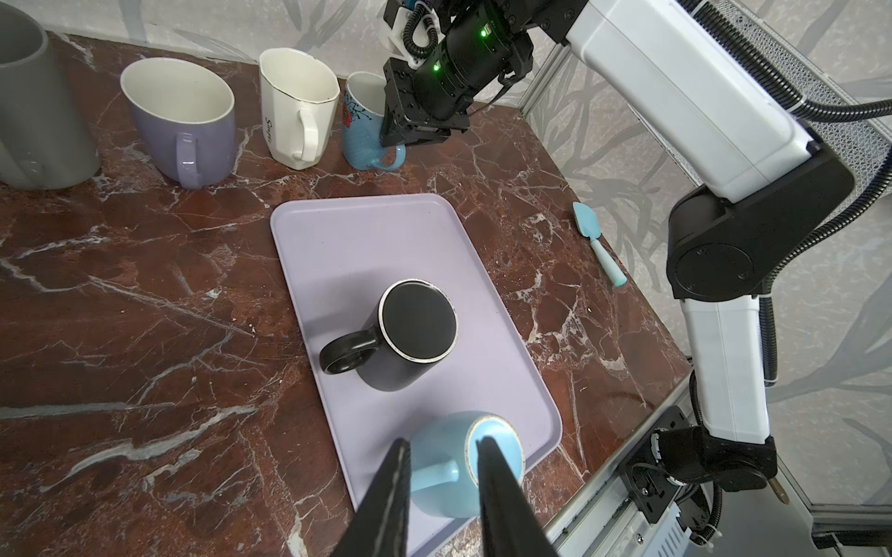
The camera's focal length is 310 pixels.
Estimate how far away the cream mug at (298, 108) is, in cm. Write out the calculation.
Physical span: about 8.4 cm
Endpoints: (261, 110), (337, 106)
Span in the image = sqrt((337 - 261)^2 + (110 - 106)^2) = 76 px
Distance from the camera = focal length * physical span / span in the image = 310 * 8.4 / 76 = 34.3 cm
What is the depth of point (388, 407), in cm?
33.4
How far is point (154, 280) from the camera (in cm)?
29.7
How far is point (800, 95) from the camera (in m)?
0.224
